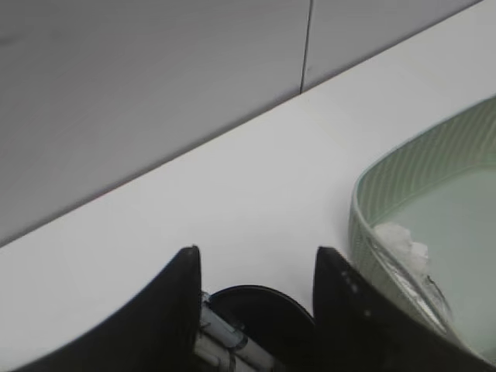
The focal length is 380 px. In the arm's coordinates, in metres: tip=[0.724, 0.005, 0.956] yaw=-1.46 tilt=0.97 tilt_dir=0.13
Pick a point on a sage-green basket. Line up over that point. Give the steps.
Sage-green basket: at (459, 145)
Where the gripper would land: (258, 351)
Offset right in the picture ≈ 0.172 m
Offset up in the picture ≈ 0.167 m
Picture right, in the arm's axes = (cos(yaw), sin(yaw)) = (cos(-1.46), sin(-1.46)) = (0.111, -0.994)
Picture up, in the arm's axes = (-sin(yaw), cos(yaw)) = (0.994, 0.111)
Move = offset right * picture right + offset up * picture up = 0.172 * (0.111, -0.994) + 0.167 * (0.994, 0.111) = (0.185, -0.152) m
Goal = tip + move = (0.724, 0.005) + (0.185, -0.152) = (0.909, -0.147) m
Length of the move = sqrt(0.185^2 + (-0.152)^2) = 0.239 m
Already lined up (within 0.02 m)? 0.239 >= 0.02, so no
